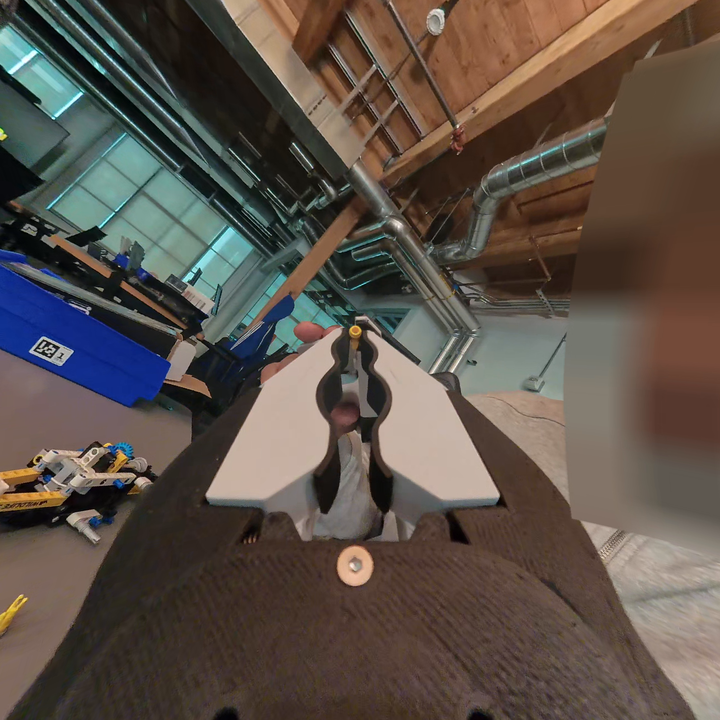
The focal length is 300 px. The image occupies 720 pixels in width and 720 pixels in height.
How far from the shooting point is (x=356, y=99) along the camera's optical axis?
295.1 centimetres

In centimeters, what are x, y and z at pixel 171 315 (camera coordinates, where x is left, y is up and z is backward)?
(99.6, 23.7, -159.9)

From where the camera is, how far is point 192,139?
4477 mm

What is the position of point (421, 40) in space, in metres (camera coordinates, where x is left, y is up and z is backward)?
(-0.450, 2.332, -2.204)

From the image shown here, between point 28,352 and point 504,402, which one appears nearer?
point 504,402

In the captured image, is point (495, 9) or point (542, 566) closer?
point (542, 566)

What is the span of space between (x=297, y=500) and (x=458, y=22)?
122.76 inches

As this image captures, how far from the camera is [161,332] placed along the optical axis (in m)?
0.56

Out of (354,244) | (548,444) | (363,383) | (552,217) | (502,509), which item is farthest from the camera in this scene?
(354,244)

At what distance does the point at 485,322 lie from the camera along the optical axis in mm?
3645

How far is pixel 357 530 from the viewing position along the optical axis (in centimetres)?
35.7

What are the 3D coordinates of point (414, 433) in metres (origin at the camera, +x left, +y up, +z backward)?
(-0.014, -0.019, -0.080)

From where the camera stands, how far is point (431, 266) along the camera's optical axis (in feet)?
9.53

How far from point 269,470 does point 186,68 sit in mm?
5407

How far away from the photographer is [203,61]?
332.5 centimetres

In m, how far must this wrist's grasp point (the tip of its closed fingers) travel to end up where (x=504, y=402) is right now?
0.32

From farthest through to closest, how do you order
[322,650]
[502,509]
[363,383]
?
[363,383], [502,509], [322,650]

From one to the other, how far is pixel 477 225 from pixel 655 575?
8.403 feet

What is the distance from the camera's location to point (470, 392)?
10.378 feet

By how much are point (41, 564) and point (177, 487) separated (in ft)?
0.86

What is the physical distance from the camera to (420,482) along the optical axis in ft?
0.22

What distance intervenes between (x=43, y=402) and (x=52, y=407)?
0.01 metres

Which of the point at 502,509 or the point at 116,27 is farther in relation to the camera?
the point at 116,27

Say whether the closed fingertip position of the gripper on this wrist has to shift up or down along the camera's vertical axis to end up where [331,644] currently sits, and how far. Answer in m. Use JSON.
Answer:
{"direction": "down", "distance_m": 0.054}

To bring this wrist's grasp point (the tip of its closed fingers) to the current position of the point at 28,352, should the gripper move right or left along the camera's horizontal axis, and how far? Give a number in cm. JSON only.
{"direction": "left", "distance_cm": 48.8}

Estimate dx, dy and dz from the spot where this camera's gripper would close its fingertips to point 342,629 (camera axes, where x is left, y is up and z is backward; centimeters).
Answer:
(0.2, -5.3, 10.9)

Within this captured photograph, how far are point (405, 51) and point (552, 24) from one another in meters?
1.08
